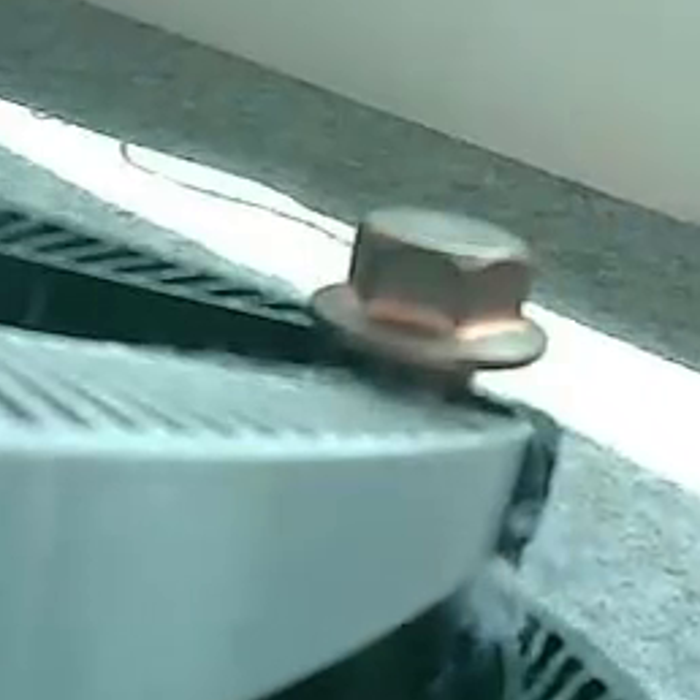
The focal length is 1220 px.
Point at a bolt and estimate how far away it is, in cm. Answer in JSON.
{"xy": [435, 294], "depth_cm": 10.1}
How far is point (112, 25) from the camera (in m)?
0.613
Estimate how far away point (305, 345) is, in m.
0.109
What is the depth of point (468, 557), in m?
0.099
